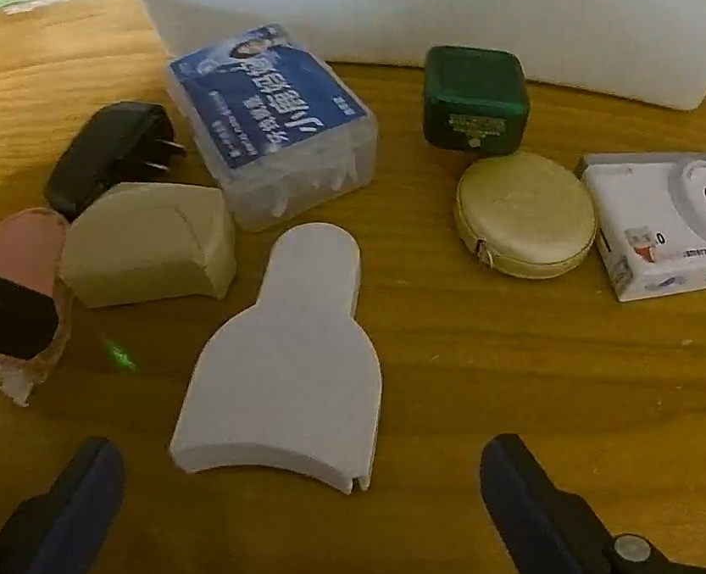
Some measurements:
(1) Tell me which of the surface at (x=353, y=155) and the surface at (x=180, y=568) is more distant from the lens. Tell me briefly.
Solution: the surface at (x=353, y=155)
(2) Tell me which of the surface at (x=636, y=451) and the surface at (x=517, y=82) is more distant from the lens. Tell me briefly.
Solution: the surface at (x=517, y=82)
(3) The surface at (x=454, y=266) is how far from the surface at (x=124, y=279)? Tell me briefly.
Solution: ~4.4 inches
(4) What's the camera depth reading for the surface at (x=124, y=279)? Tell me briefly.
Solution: About 6.2 inches from the camera.
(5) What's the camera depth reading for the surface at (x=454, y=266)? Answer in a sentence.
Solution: It's about 7.0 inches away.
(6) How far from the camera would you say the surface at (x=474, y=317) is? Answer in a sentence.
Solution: The surface at (x=474, y=317) sits about 6.6 inches away.
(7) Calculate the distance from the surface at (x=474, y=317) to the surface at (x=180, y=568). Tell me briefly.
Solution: Best guess: 4.7 inches.
